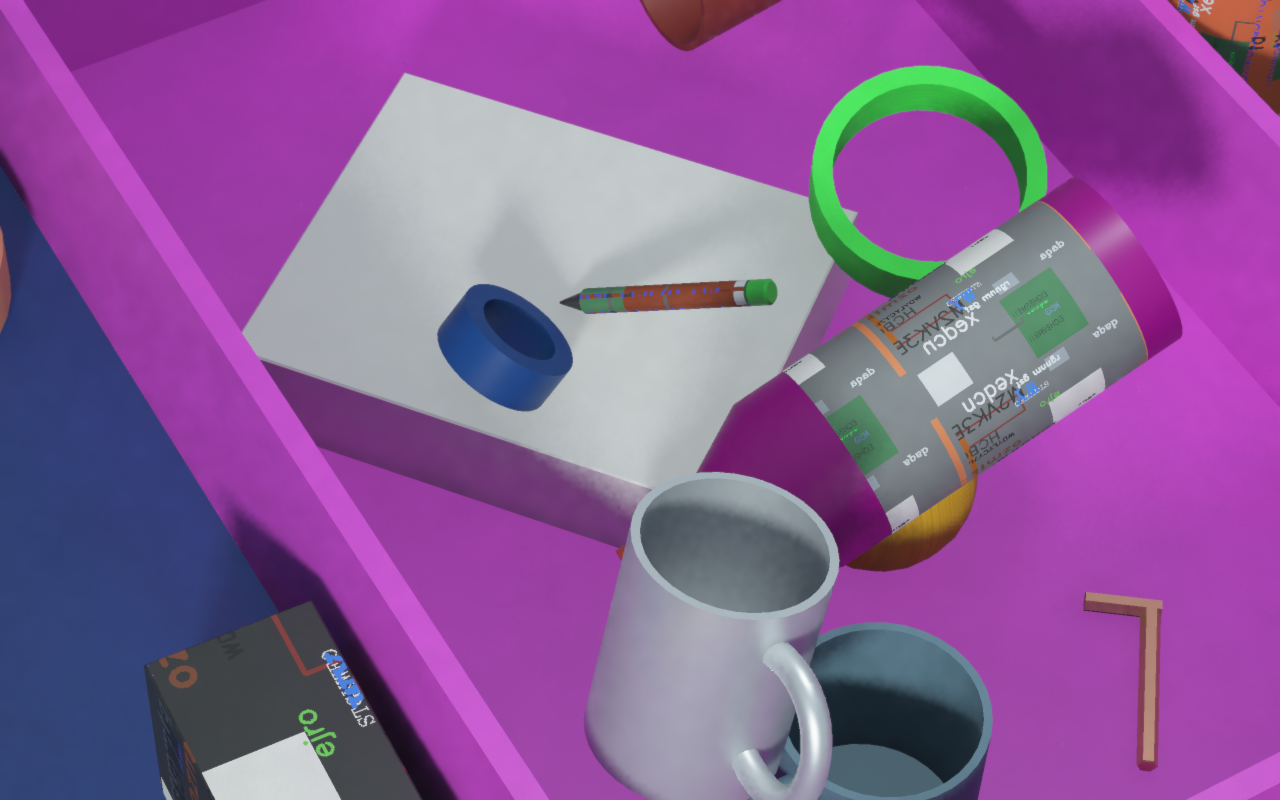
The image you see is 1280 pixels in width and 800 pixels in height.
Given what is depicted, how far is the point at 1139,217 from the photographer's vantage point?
4.437 feet

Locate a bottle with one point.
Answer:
(955,370)

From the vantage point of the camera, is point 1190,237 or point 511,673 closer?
point 511,673

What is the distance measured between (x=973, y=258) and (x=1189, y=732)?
7.88 inches

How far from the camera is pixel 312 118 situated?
4.578ft

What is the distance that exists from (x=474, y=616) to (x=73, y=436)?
0.180 meters

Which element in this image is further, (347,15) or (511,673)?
(347,15)

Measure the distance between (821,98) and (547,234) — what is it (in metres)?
0.174

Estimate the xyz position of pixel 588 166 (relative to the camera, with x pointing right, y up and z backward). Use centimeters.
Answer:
(-2.1, 9.4, -132.3)

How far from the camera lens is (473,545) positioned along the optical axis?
49.43 inches

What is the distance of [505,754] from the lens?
1057 mm

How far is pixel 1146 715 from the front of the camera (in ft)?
3.963

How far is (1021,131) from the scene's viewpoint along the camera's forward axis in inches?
50.79

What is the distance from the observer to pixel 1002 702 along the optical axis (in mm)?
1218

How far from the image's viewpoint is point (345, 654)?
117.0cm

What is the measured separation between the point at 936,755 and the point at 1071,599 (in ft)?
0.331

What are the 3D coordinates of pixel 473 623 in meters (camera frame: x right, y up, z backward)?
(-0.062, -0.083, -1.232)

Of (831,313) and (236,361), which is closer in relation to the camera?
(236,361)

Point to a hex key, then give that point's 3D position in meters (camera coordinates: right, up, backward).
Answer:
(1146, 666), at (0.188, -0.099, -1.222)
